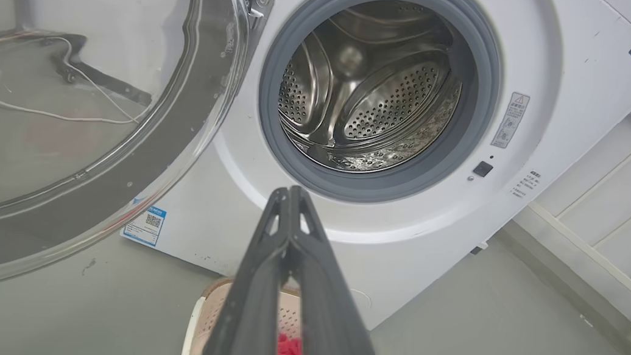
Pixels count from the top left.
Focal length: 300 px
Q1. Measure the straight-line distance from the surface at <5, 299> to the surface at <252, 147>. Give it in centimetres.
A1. around 47.2 cm

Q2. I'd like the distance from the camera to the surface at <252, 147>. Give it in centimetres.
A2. around 48.1 cm

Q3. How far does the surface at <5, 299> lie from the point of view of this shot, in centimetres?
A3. around 43.0 cm

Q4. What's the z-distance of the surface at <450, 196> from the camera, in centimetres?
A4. around 52.4 cm

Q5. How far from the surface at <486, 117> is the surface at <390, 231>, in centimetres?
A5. around 24.4 cm

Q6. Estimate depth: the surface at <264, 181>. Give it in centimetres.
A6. around 51.2 cm

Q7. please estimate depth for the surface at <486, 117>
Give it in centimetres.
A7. around 44.6 cm

